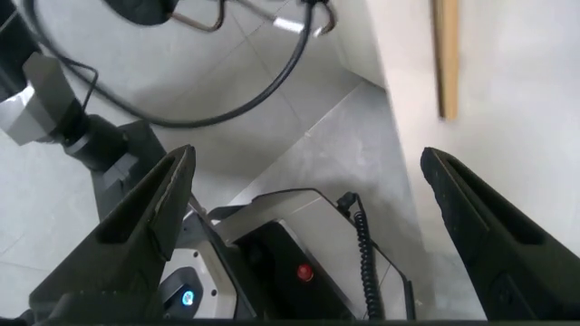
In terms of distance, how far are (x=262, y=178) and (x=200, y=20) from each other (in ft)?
1.690

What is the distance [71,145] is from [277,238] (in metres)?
0.423

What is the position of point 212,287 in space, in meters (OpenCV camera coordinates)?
(-0.094, 0.154, 0.369)

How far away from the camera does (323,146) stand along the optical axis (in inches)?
37.20

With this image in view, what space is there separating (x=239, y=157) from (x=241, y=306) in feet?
1.951

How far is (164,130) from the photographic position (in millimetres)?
759

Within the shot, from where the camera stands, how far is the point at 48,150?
638 mm

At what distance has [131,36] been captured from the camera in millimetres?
591

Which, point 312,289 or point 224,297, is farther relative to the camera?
point 312,289

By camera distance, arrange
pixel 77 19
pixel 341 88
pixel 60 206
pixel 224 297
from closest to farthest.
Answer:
pixel 224 297 < pixel 77 19 < pixel 60 206 < pixel 341 88

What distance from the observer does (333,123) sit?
3.183ft

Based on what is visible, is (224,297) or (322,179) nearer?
(224,297)

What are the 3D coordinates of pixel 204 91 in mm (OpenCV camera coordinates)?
(-209, -177, 739)

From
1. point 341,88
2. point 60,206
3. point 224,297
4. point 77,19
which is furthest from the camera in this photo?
point 341,88

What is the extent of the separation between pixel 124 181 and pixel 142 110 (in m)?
0.231

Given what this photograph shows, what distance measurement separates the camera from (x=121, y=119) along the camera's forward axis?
2.255 feet

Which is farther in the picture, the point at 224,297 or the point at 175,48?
the point at 175,48

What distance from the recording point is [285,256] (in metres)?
0.623

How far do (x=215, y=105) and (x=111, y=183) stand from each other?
0.331 m

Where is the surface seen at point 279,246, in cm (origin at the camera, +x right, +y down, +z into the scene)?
(-2.0, 17.8, 63.9)

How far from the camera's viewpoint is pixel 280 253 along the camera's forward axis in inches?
24.82

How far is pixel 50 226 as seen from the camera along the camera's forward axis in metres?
0.740

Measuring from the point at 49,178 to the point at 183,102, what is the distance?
1.121 ft
